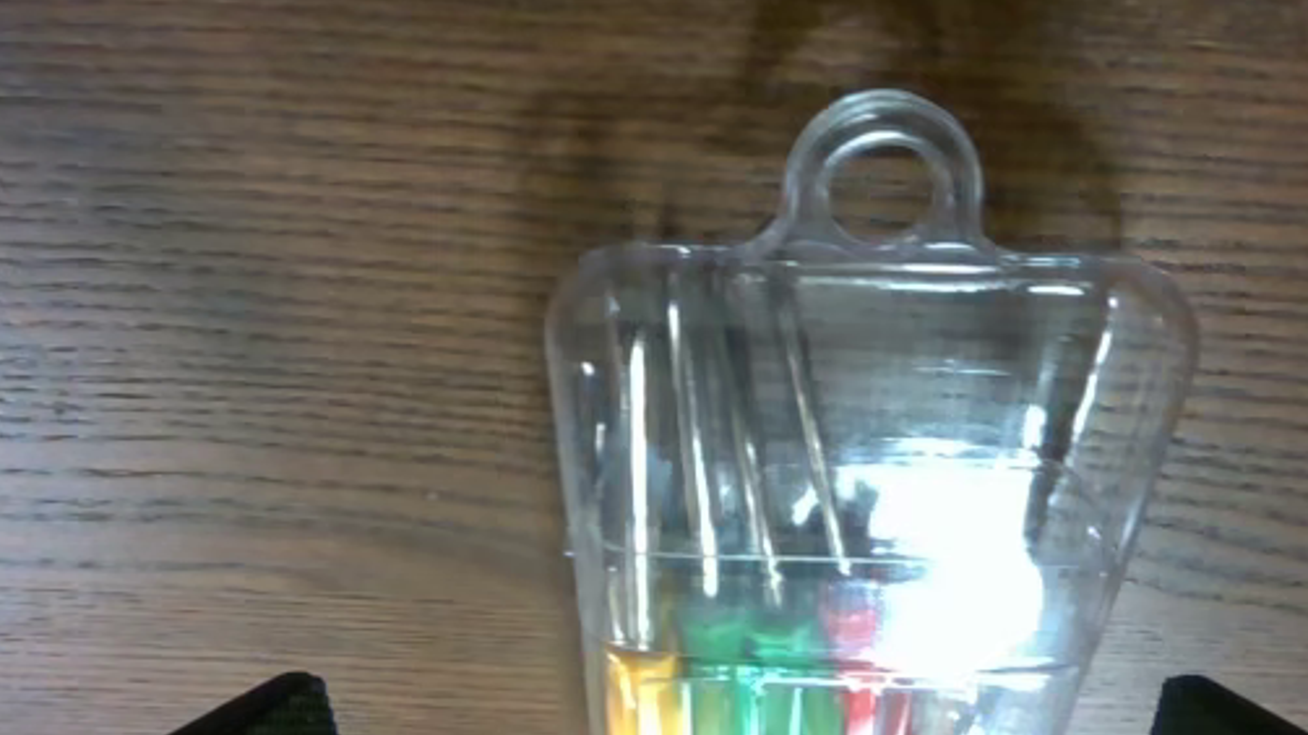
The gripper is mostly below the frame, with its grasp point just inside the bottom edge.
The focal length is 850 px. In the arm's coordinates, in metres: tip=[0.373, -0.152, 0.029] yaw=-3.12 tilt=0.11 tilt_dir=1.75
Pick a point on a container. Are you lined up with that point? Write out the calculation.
Container: pixel (863, 413)
Going straight down, the gripper lands at: (734, 553)
Error right in the image ≈ 0.017 m
Error up in the image ≈ 0.019 m
Image right, in the arm's axes = (cos(yaw), sin(yaw)) = (cos(-3.12), sin(-3.12)) = (-1.000, -0.022)
Image up, in the arm's axes = (-sin(yaw), cos(yaw)) = (0.022, -1.000)
Move = error right × image right + error up × image up = 0.017 × (-1.000, -0.022) + 0.019 × (0.022, -1.000) = (-0.017, -0.019) m
New position = tip + move = (0.373, -0.152) + (-0.017, -0.019) = (0.356, -0.171) m
Distance to move = √((-0.017)² + (-0.019)²) = 0.025 m
Lined up (within 0.02 m)? 0.025 ≥ 0.02, so no
